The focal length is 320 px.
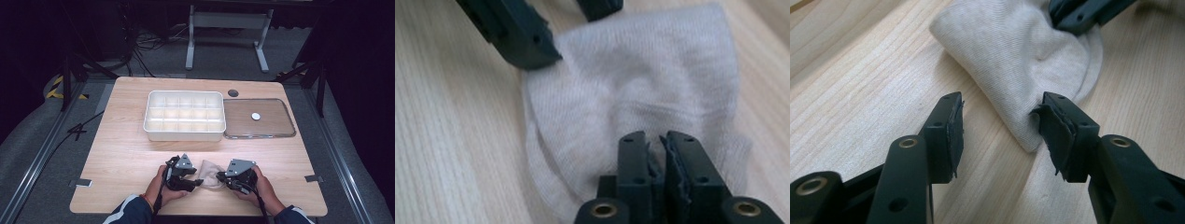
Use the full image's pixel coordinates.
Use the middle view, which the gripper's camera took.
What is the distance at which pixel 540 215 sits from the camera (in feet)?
0.381

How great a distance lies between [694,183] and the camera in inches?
2.64

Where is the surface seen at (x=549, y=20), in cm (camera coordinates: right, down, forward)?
(-2.1, -4.5, 16.4)

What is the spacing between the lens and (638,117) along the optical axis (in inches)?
3.81

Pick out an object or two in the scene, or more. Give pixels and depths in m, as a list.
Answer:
- sock (648, 92): 0.099 m

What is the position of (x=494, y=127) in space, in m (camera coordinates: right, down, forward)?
(-0.039, 0.007, 0.135)

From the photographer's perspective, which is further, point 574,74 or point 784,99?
point 784,99

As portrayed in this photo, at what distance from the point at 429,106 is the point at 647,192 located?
0.108 metres

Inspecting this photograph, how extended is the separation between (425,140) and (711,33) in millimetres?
114

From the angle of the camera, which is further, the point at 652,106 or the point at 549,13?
the point at 549,13

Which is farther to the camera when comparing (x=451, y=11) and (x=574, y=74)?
(x=451, y=11)

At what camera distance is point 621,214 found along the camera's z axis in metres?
0.060

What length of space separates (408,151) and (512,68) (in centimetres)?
5.2

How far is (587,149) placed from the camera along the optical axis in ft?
0.317

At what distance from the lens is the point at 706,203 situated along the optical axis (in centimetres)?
6.7

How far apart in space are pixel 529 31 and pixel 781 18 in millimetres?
134

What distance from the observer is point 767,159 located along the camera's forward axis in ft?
0.414

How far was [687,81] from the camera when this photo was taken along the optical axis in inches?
3.88
